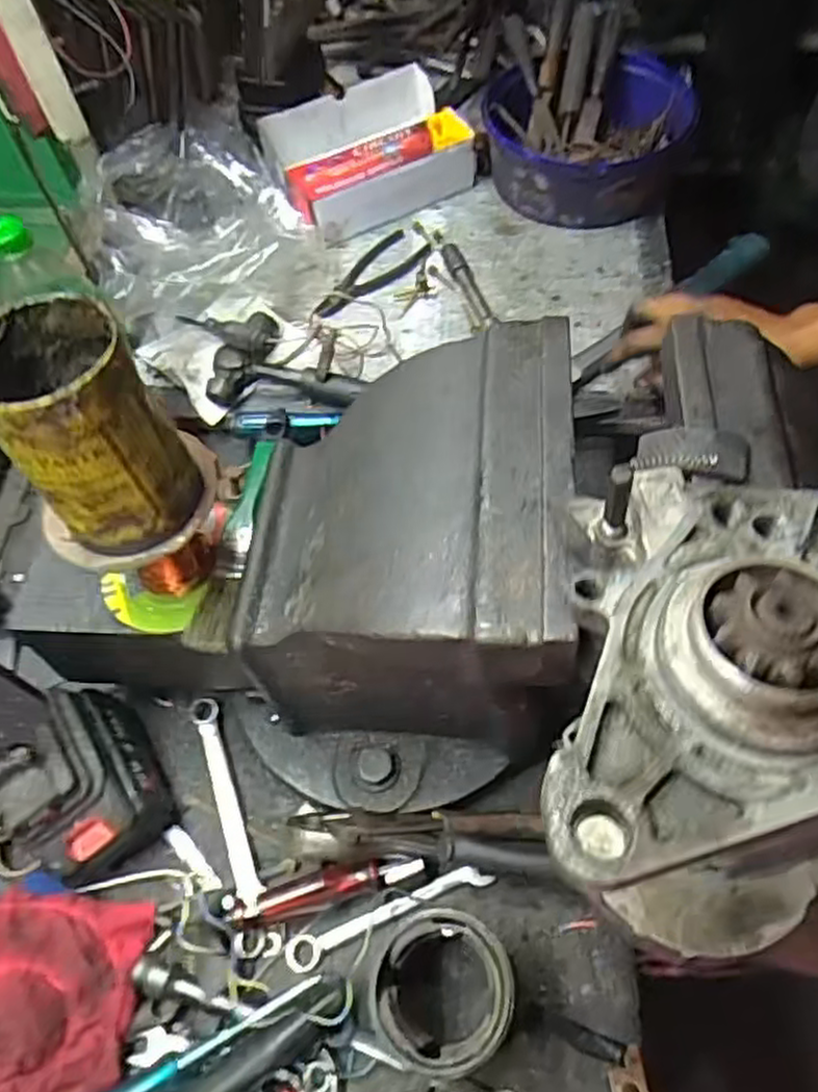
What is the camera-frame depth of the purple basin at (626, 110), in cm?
85.1
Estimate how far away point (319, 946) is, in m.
0.503
